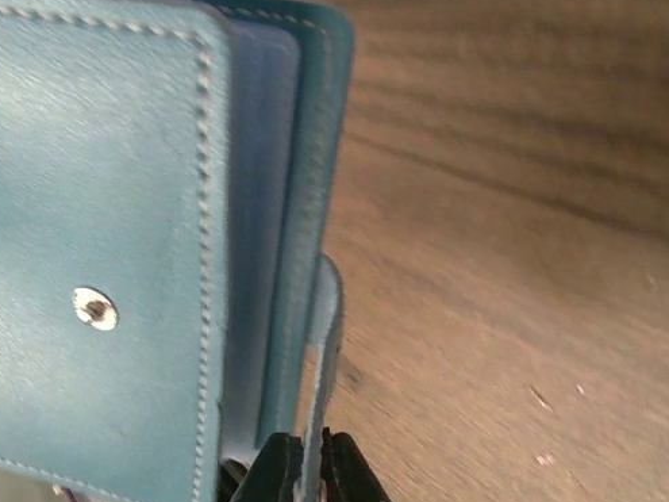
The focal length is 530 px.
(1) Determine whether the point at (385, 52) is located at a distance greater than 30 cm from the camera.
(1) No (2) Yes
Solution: (1)
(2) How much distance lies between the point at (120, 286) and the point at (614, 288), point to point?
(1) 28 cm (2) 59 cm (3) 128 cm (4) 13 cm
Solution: (4)
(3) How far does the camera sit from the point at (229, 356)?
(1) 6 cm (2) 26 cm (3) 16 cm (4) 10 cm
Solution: (4)
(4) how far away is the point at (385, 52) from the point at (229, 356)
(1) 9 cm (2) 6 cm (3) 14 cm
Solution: (3)
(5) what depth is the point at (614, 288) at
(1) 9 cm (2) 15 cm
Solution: (2)
